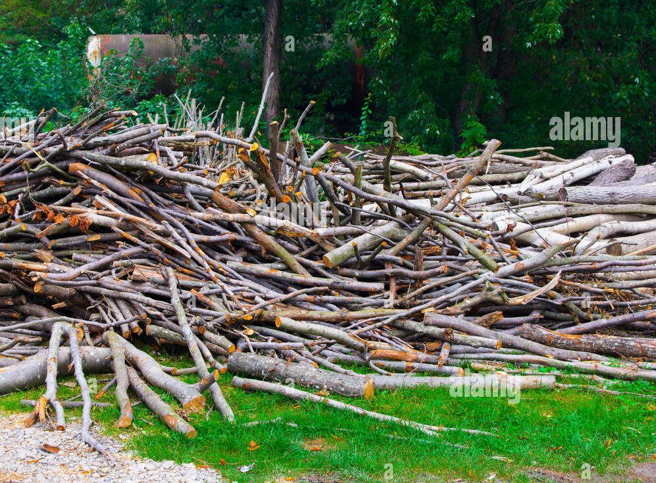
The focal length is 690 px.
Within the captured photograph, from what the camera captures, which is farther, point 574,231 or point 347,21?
point 347,21

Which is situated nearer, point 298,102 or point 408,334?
point 408,334

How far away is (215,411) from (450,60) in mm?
12443

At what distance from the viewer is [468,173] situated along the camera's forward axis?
24.0 ft

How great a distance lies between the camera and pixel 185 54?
1905 centimetres

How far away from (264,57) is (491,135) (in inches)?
247

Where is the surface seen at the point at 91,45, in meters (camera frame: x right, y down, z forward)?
(-6.34, -5.26, 18.22)

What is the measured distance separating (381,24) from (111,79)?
667 centimetres

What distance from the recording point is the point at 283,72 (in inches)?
754

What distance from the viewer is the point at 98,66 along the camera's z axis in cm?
1656

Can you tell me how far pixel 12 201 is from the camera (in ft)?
22.8

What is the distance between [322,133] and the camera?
57.4 ft

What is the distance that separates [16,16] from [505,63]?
1972 centimetres

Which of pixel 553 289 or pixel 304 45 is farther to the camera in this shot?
pixel 304 45

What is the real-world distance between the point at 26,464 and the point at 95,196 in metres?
3.21

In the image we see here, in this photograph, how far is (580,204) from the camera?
9.93 meters

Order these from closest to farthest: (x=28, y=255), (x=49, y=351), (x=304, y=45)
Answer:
(x=49, y=351)
(x=28, y=255)
(x=304, y=45)

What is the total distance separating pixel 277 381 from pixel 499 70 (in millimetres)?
13640

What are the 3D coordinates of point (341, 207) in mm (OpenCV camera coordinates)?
(143, -358, 7322)

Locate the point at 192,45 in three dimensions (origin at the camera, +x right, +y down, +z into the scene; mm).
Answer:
(-3831, -5546, 19374)

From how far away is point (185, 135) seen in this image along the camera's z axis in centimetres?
744

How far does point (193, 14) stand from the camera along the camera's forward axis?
18.5 m

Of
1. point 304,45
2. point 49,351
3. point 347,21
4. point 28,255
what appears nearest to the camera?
point 49,351
